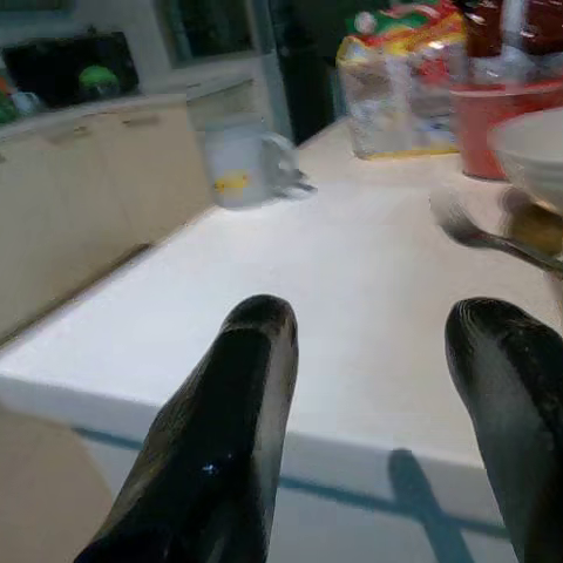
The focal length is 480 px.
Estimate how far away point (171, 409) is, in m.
0.067
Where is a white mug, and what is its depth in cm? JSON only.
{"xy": [251, 161], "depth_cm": 46.5}
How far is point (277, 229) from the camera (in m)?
0.426
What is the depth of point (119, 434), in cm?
26.4
